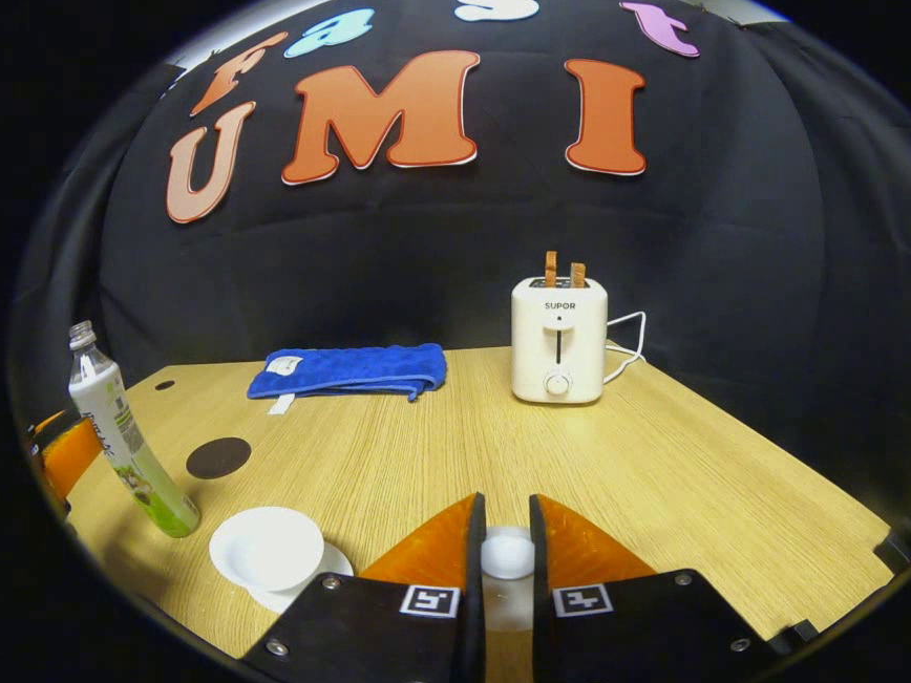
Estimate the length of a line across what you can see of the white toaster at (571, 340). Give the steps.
Physical size ≈ 12.2 cm
Opposite edges: (511, 340), (605, 340)
Size in the image = 605 - 511 = 94 px
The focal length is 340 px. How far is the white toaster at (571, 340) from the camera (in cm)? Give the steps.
Distance from the camera = focal length × physical size / size in the image = 340 × 12.2 / 94 = 44.1 cm
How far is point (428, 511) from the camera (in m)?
0.255
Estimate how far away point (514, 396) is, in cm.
49.1
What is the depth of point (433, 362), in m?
0.591
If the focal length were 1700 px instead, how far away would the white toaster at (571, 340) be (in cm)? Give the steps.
Distance from the camera = focal length × physical size / size in the image = 1700 × 12.2 / 94 = 220.6 cm
